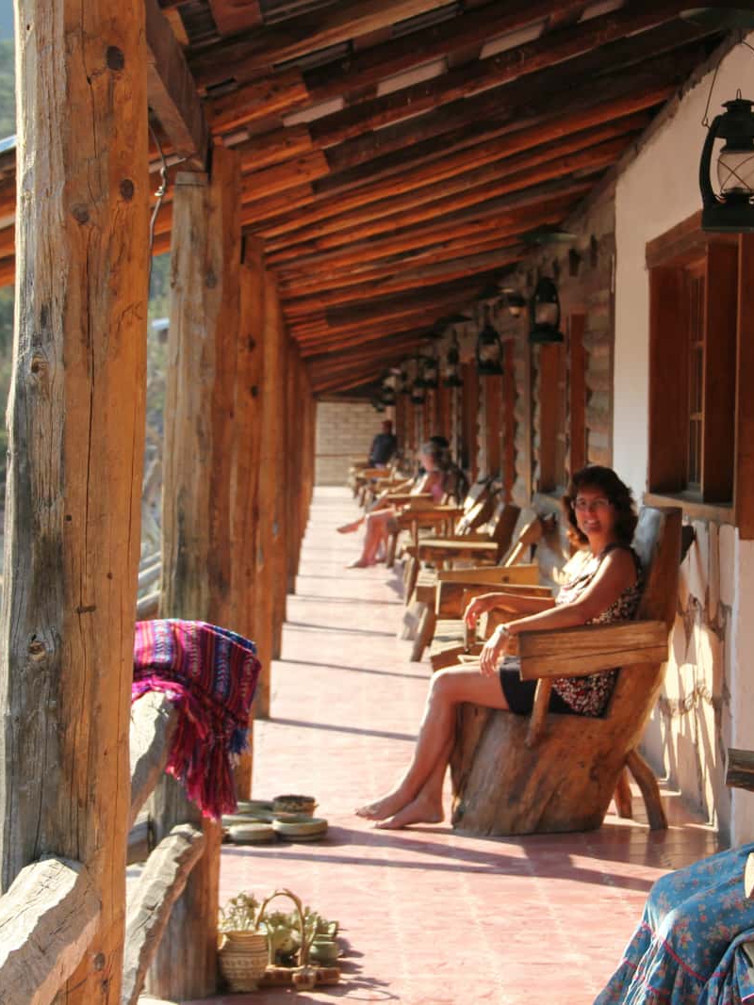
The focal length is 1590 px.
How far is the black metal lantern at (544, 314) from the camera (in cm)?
877.3
